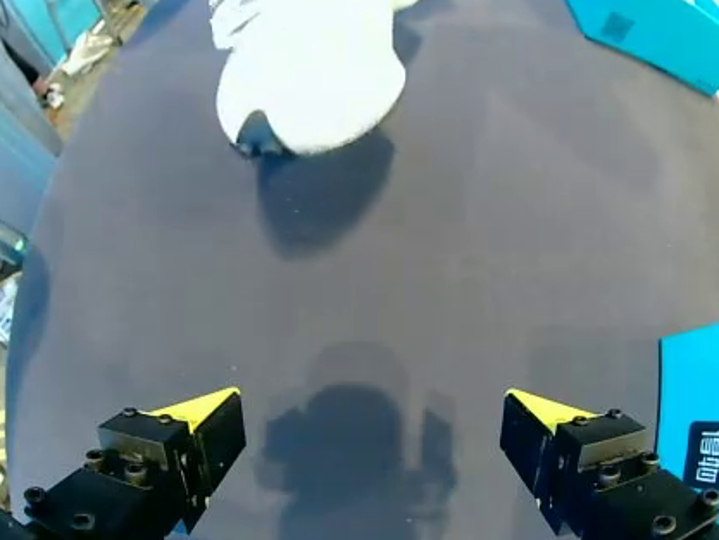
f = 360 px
Q: depth from camera for the spot at pixel column 628, row 306
A) 108 mm
B) 253 mm
C) 166 mm
A: B
Q: Please give distance of the spot at pixel column 631, row 142 from the spot at pixel column 561, row 138.
A) 107 mm
B) 71 mm
A: A
Q: which one is more distant the spot at pixel column 631, row 142 or the spot at pixel column 649, row 359
A) the spot at pixel column 649, row 359
B) the spot at pixel column 631, row 142
A: B
Q: Which is more close to camera, the spot at pixel column 561, row 138 or the spot at pixel column 128, row 430?
A) the spot at pixel column 561, row 138
B) the spot at pixel column 128, row 430
A: B
Q: Guess how far the spot at pixel column 669, row 294 is from the lens.
A) 147 mm
B) 255 mm
C) 443 mm
A: B
Q: What's the range from the camera to the spot at pixel column 204, row 233?
A) 148 mm
B) 80 mm
C) 275 mm
A: C
